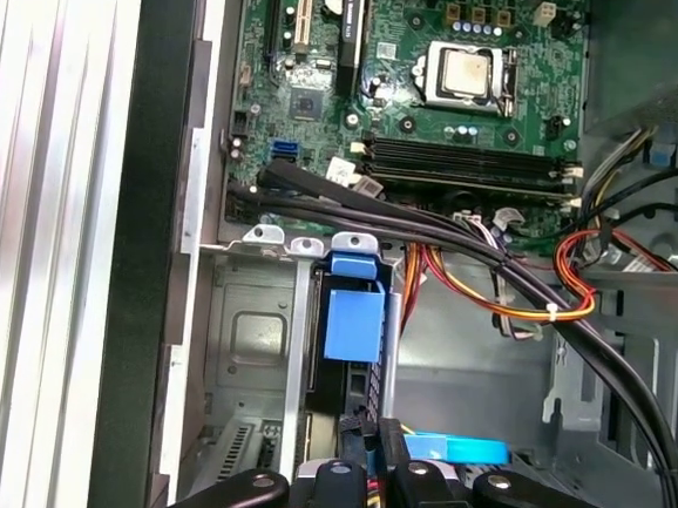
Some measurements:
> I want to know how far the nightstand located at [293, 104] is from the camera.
no nightstand in this image
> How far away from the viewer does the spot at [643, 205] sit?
340 mm
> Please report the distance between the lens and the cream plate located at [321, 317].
no cream plate in view
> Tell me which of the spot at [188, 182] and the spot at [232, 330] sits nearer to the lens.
the spot at [188, 182]
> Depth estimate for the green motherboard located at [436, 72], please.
320 mm
